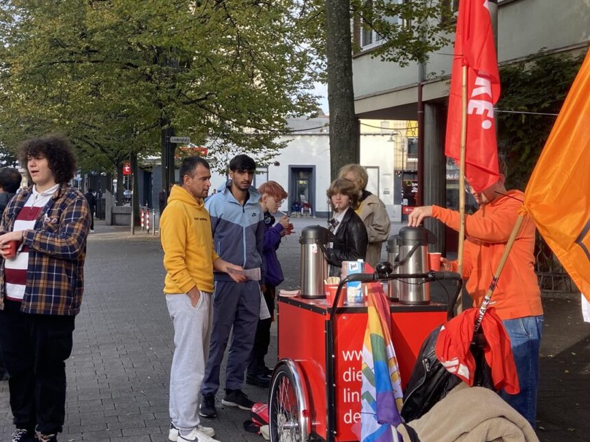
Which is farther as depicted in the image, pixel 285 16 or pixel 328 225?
pixel 285 16

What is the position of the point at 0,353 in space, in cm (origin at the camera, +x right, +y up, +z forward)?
(-200, -90, 527)

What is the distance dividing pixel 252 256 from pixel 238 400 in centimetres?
116

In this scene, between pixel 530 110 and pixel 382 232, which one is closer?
pixel 382 232

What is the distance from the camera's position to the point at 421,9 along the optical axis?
13.3m

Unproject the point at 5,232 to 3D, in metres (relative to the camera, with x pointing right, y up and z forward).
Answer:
(-1.89, -0.07, 5.05)

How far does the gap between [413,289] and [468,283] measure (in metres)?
0.43

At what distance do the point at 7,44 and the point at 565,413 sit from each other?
78.8 feet

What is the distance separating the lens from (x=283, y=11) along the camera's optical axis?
13954 mm

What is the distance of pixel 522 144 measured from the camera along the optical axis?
12.3m

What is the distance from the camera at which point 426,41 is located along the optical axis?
13.5 metres

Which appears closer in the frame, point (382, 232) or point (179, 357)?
point (179, 357)

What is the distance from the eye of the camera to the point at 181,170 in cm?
560

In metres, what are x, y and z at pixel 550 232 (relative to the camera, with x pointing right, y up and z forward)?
(1.09, -0.05, 3.29)

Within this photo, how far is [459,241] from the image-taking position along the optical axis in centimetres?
437

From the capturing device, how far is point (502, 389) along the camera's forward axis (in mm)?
3953

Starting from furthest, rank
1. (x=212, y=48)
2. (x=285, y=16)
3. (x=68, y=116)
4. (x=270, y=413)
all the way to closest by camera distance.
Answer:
(x=68, y=116)
(x=212, y=48)
(x=285, y=16)
(x=270, y=413)

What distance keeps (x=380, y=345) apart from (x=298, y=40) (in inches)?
530

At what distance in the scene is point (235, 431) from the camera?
570cm

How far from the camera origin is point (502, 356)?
3506mm

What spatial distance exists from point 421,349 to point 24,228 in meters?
2.74

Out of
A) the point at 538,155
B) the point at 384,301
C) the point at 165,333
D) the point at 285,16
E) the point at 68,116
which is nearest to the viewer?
the point at 384,301

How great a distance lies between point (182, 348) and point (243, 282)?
0.98 meters
